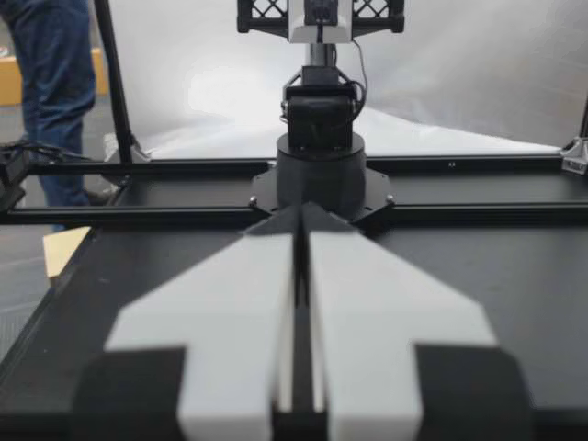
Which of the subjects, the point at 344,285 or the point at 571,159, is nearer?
the point at 344,285

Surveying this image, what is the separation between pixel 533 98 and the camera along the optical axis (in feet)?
3.482

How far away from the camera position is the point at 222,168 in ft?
3.029

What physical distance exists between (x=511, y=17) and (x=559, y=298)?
1.991 ft

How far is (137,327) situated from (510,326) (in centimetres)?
54.6

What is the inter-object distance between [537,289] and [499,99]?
0.576m

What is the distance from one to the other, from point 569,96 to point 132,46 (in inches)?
30.10

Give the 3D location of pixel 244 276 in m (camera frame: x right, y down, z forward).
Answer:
(-0.006, 0.007, 0.081)

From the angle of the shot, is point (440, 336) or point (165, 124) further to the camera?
point (165, 124)

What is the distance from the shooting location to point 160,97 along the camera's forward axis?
104.0cm

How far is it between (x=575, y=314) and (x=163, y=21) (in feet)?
2.519

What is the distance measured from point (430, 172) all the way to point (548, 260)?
27.6 cm

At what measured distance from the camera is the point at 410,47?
107.4 centimetres

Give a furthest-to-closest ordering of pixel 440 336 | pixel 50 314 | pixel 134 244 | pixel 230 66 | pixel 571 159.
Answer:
pixel 230 66, pixel 571 159, pixel 134 244, pixel 50 314, pixel 440 336

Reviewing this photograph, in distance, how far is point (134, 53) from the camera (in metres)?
0.993

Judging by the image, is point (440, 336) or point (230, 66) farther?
point (230, 66)

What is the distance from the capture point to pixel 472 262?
66.1 centimetres

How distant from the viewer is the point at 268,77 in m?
1.050

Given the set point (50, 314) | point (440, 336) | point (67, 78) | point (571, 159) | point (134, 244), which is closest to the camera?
point (440, 336)

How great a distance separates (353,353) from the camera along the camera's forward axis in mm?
63

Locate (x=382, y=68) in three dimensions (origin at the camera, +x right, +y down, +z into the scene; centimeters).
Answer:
(17.2, -30.4, 110.5)

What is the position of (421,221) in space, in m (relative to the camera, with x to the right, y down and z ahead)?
(0.164, -0.009, 0.742)

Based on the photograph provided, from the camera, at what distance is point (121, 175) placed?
35.68 inches
